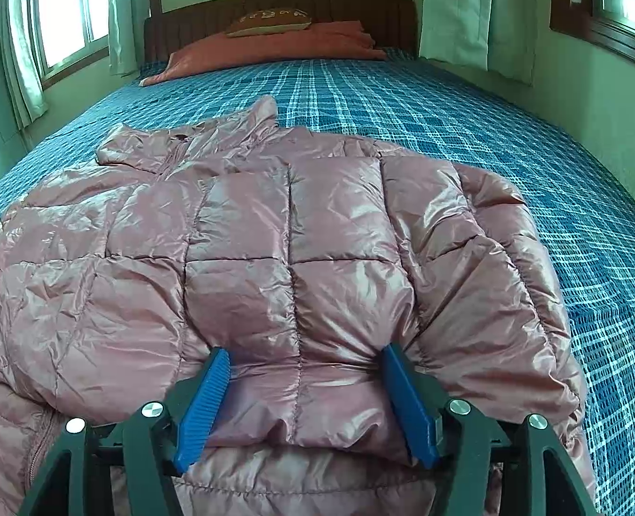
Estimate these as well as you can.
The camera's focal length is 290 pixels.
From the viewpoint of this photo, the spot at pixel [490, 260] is 11 centimetres away.
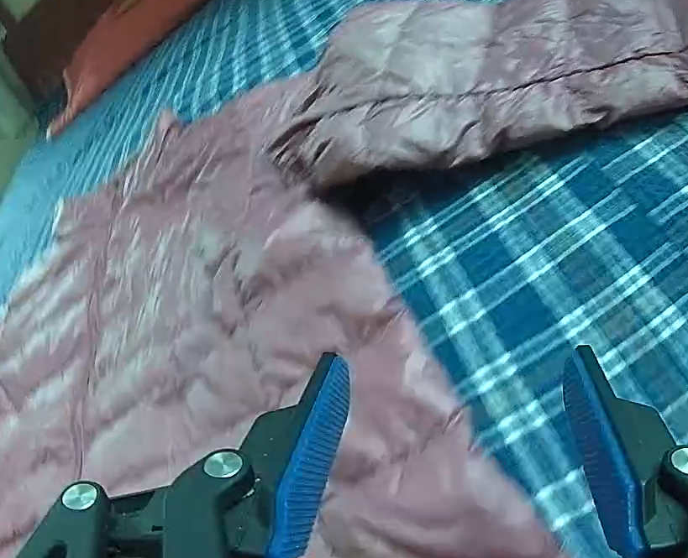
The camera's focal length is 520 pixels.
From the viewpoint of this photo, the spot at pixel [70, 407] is 32 centimetres away.
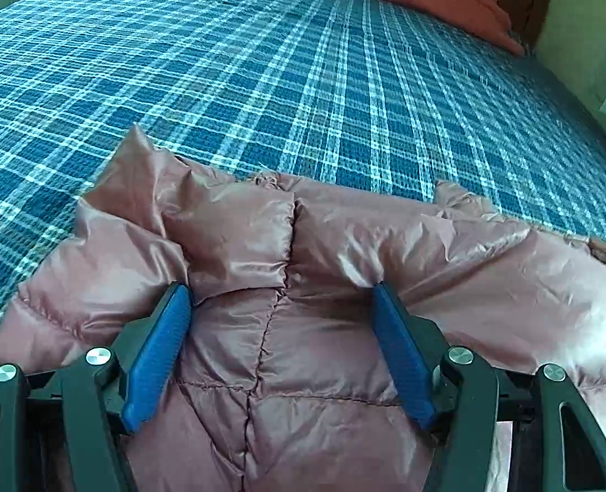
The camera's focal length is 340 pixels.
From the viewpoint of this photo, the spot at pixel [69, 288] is 10 centimetres away.
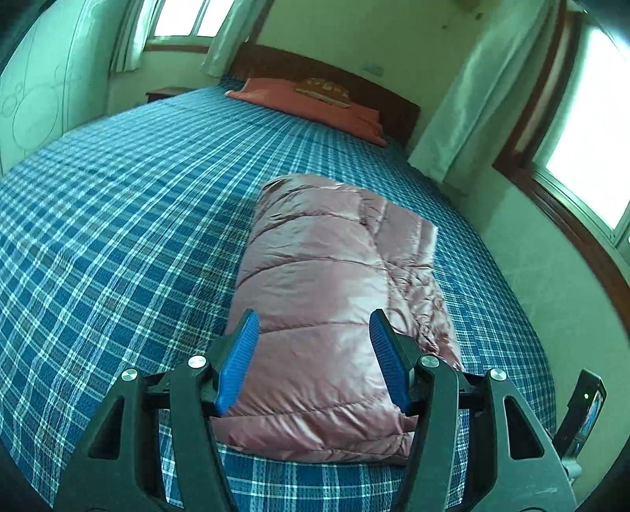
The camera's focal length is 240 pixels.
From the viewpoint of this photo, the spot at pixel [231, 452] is 15 centimetres away.
